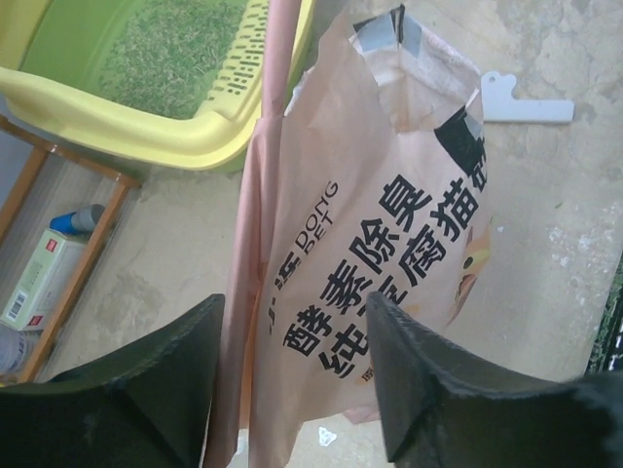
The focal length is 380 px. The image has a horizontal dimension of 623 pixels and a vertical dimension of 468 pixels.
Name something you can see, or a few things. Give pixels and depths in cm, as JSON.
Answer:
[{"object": "crinkled pink-tan printed bag", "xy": [380, 214], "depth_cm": 18.2}, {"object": "white flat clip", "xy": [516, 102], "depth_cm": 36.6}]

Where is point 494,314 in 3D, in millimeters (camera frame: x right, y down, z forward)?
(160, 69, 340)

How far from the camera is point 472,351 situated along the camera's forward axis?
338 millimetres

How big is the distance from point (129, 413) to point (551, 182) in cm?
39.0

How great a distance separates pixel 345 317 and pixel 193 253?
0.981 feet

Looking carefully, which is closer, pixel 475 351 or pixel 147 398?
pixel 147 398

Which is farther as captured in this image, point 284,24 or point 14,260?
point 14,260

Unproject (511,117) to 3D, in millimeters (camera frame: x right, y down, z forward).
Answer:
(191, -117, 368)

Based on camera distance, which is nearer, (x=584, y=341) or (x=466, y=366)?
(x=466, y=366)

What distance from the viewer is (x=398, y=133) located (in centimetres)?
18.1

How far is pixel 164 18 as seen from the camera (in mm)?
526

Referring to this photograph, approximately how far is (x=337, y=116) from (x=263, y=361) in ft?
0.34

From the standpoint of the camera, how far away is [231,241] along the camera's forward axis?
42.7cm

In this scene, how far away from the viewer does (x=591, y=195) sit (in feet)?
1.12

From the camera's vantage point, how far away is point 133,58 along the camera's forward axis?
52.6 cm

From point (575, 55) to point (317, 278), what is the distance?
382 millimetres

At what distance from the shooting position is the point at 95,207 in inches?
17.95

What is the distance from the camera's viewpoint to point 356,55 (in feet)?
0.51
